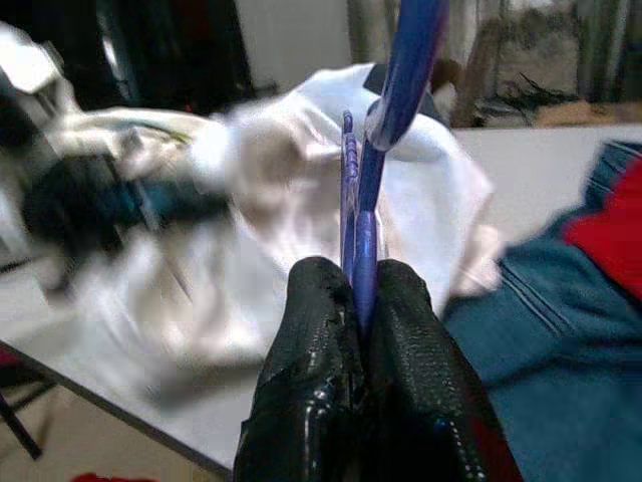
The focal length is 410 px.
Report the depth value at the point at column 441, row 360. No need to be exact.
The point at column 441, row 360 sits about 6 cm away.
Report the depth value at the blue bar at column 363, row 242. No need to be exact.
The blue bar at column 363, row 242 sits about 9 cm away.
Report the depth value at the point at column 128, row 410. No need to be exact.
The point at column 128, row 410 sits about 27 cm away.
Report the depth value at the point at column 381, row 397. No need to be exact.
The point at column 381, row 397 sits about 6 cm away.
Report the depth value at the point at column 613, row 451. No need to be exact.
The point at column 613, row 451 sits about 19 cm away.
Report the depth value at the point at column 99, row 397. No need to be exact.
The point at column 99, row 397 sits about 29 cm away.
